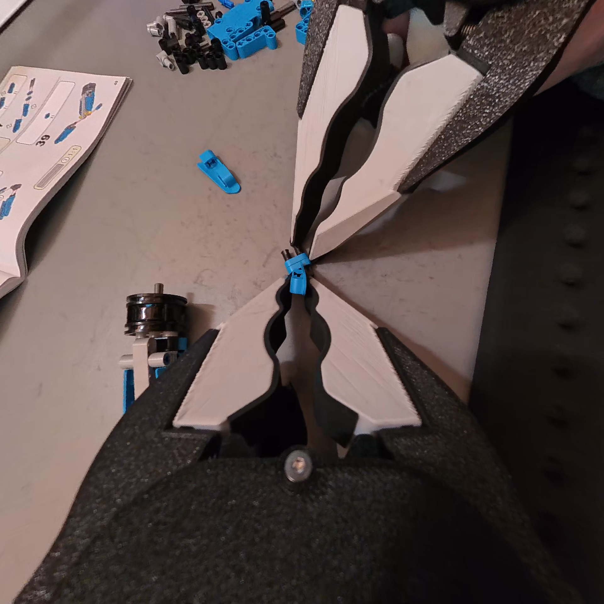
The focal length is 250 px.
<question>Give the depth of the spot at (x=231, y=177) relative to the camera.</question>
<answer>~17.4 cm</answer>
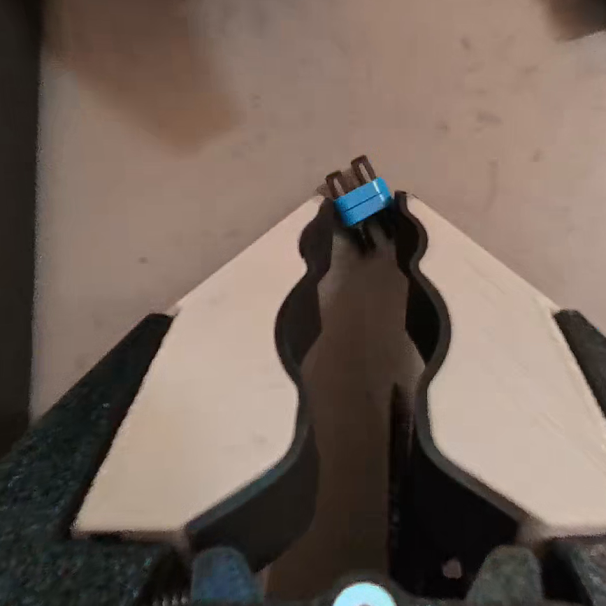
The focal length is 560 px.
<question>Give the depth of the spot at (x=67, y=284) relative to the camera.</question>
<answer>~16.8 cm</answer>
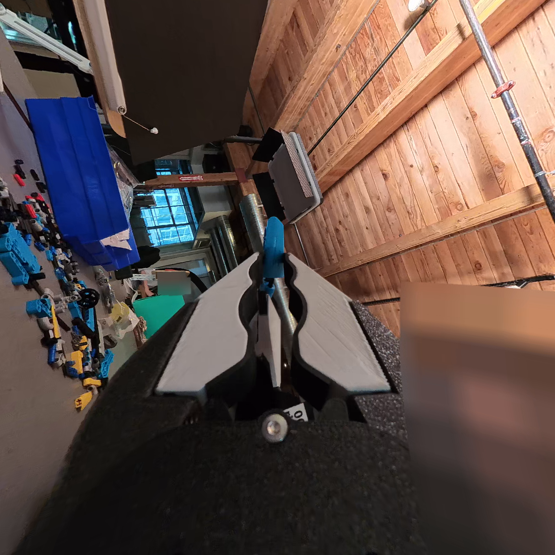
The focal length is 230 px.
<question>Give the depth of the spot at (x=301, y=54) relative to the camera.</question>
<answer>~338.0 cm</answer>
